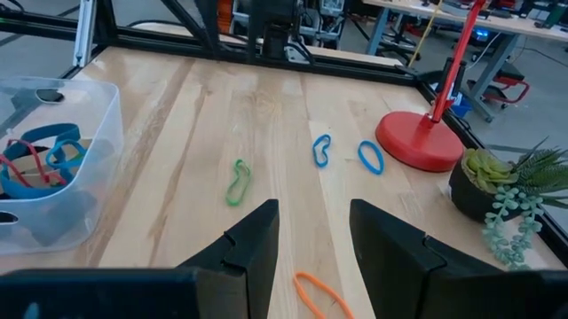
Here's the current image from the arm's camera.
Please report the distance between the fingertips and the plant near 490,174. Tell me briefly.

About 34.9 centimeters.

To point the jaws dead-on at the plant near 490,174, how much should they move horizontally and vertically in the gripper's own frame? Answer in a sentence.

You'd move 24.6 centimeters right and 8.5 centimeters down.

